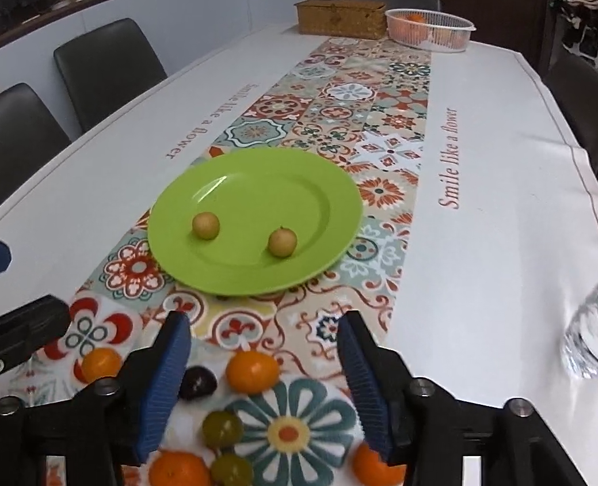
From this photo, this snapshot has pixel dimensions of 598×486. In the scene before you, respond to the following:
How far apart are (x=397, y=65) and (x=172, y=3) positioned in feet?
3.639

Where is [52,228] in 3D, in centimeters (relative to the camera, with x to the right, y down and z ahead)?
(-31.8, -1.4, 38.0)

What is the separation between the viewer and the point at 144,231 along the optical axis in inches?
14.44

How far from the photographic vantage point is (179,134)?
0.518 meters

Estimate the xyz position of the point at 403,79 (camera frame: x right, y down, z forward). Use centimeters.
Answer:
(21.5, -32.0, 63.2)

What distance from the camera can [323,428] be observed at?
0.725ft

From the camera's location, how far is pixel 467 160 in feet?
1.412

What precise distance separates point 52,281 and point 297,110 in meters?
0.435

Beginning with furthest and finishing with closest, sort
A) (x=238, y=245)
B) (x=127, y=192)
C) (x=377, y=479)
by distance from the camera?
(x=127, y=192)
(x=238, y=245)
(x=377, y=479)

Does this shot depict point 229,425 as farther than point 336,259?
No

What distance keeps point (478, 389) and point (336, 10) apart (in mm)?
975

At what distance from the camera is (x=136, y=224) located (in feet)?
1.229

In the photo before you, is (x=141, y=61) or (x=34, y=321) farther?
(x=141, y=61)

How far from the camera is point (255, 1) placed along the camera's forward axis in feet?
5.570

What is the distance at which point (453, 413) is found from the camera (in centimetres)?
7.2

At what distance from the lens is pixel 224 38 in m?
1.609

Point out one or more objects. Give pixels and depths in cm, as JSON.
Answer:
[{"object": "green plate", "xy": [305, 183], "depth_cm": 39.1}, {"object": "wicker box", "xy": [339, 16], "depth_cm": 85.1}]

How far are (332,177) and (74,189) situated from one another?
1.200 feet
